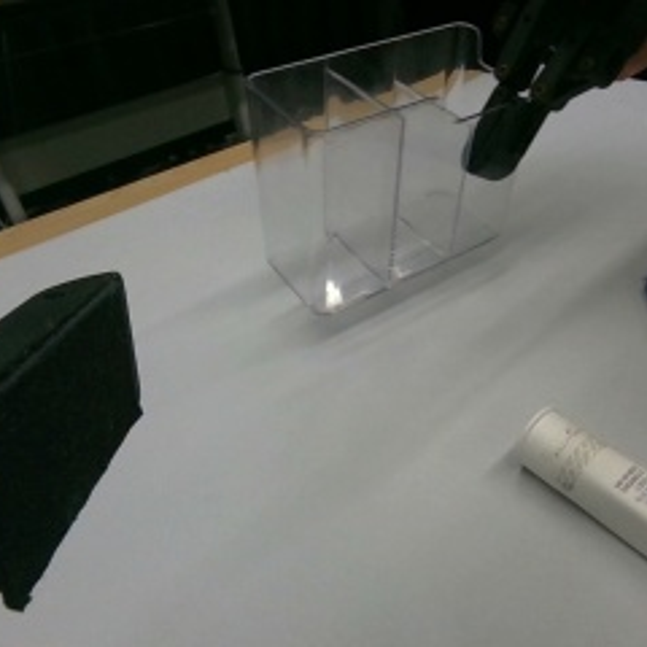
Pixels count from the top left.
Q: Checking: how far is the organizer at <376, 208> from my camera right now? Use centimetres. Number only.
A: 27.0
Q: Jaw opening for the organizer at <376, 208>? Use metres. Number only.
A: 0.102
